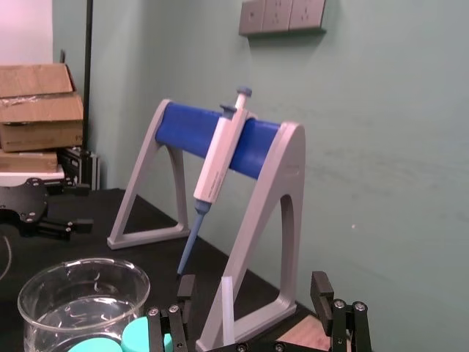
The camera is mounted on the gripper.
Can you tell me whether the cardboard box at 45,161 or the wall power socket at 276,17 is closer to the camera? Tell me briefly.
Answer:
Looks like the wall power socket.
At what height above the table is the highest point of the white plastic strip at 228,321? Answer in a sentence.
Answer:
It reaches 178mm.
